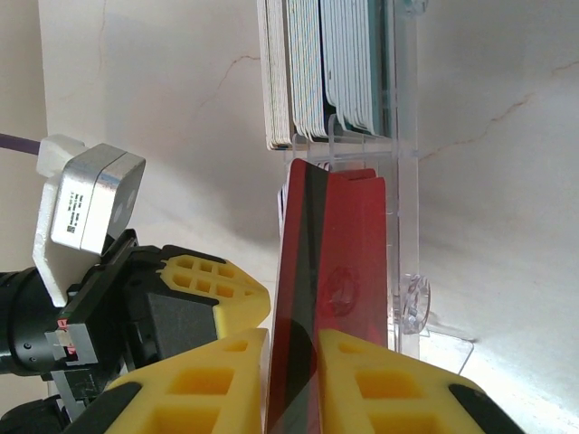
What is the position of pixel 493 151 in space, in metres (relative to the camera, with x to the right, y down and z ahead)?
(0.097, -0.031, 0.166)

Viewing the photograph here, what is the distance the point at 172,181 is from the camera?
0.337 m

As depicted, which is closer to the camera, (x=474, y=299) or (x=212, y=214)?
(x=474, y=299)

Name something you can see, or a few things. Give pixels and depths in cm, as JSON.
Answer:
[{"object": "red card", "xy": [339, 245], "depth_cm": 10.1}]

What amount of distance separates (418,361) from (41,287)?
0.196 meters

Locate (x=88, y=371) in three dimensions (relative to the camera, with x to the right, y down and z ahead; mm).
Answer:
(-91, 70, 160)

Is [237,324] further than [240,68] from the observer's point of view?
No

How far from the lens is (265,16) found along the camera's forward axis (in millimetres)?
173

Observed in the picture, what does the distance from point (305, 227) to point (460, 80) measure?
0.432 ft

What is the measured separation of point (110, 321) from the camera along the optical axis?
0.176 meters

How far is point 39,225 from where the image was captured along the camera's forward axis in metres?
0.159

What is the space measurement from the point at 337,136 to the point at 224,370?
0.075 meters

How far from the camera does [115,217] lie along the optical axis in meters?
0.168

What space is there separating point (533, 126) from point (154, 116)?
1.002ft

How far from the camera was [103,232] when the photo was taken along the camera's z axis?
16.2 centimetres

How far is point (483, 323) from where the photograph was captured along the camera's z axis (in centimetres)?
18.1

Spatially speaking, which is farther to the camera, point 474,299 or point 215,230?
point 215,230

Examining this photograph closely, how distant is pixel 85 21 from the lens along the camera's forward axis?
1.313ft
